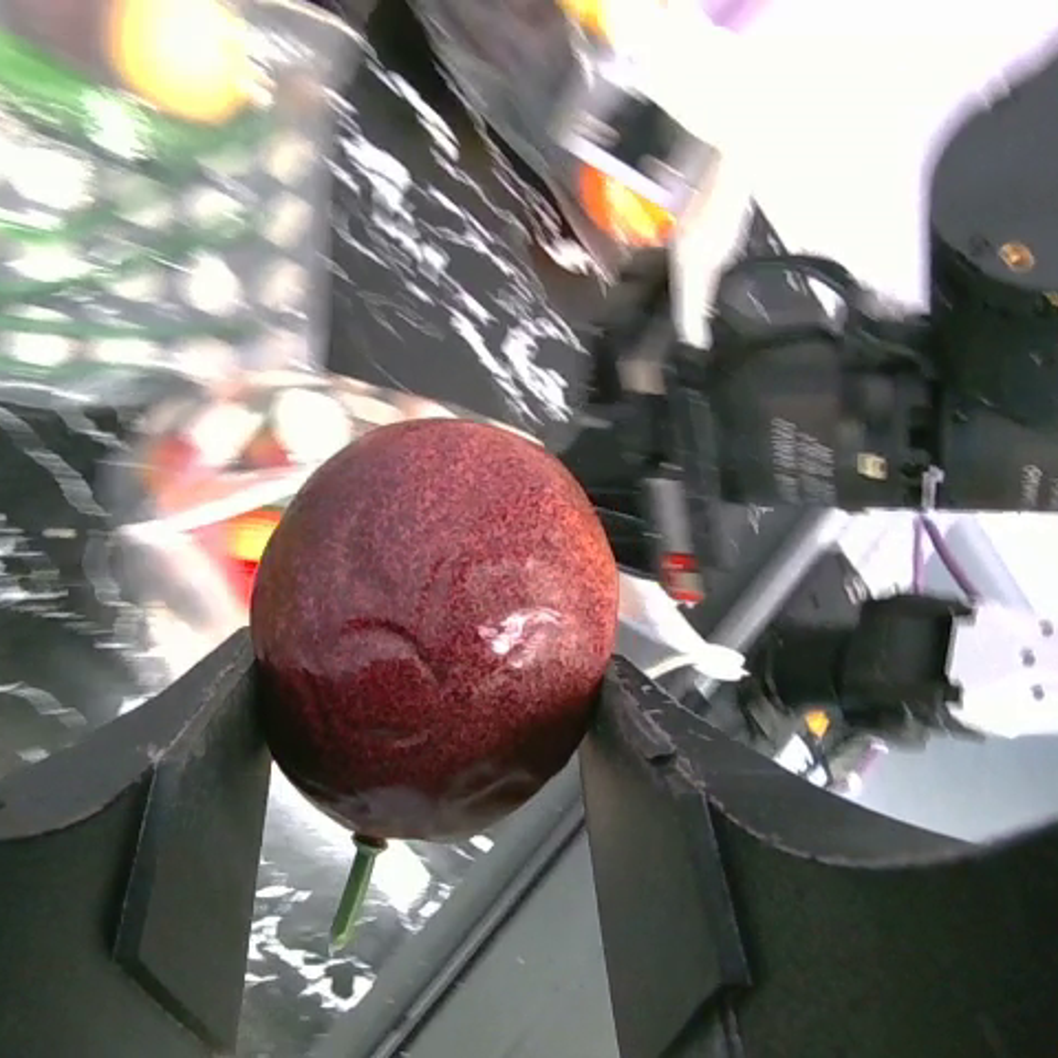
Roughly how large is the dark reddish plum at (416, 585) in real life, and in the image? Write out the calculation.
Actual span: about 5.7 cm
Endpoints: (363, 436), (501, 817)
Span in the image = sqrt((501 - 363)^2 + (817 - 436)^2) = 405 px
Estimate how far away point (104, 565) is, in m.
0.432
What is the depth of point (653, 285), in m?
0.240
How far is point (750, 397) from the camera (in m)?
0.237
